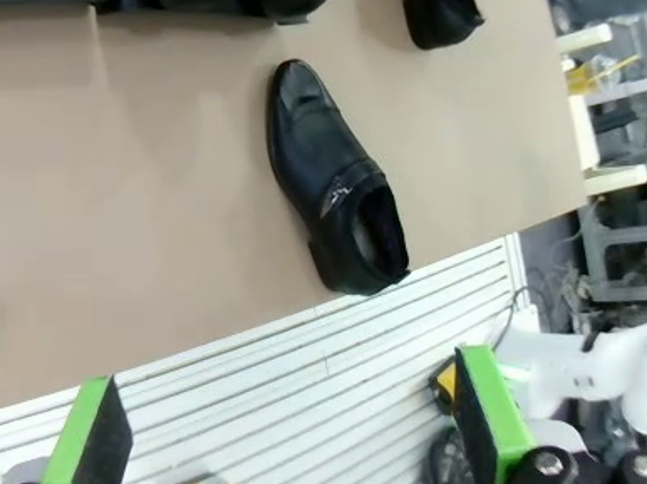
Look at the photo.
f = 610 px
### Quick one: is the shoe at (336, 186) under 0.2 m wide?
yes

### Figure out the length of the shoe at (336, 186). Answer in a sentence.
A ruler laid along the shoe at (336, 186) would read about 0.269 m.

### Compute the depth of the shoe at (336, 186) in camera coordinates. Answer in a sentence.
Measured from the camera, the shoe at (336, 186) is 0.626 m away.

